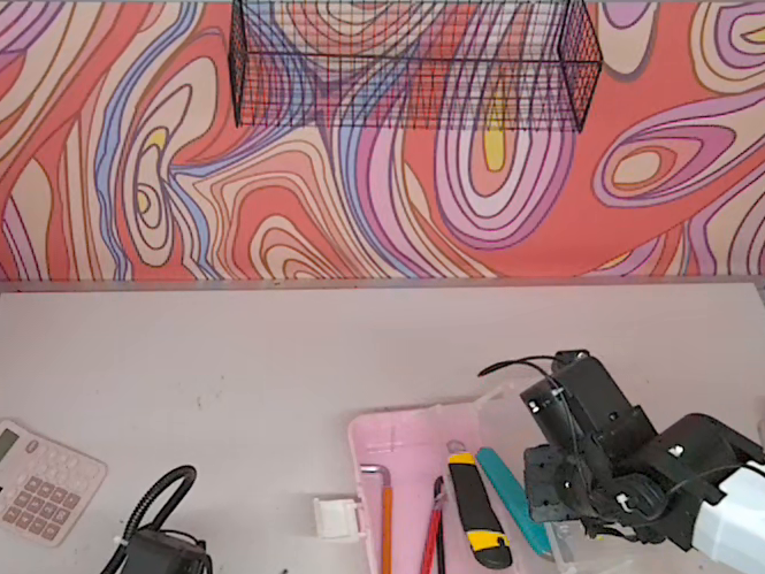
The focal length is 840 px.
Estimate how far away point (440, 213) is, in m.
1.199
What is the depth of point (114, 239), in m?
1.219
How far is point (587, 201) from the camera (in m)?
1.183
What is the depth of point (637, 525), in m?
0.574
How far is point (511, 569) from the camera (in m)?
0.872
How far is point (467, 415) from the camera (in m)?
0.997
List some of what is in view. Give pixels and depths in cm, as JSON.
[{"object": "pink calculator", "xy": [22, 479], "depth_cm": 99.9}]
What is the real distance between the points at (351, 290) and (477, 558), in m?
0.520
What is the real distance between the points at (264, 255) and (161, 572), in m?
0.653
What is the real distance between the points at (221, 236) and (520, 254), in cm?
43.8
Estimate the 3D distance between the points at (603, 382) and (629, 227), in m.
0.666
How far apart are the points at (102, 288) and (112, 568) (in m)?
0.680
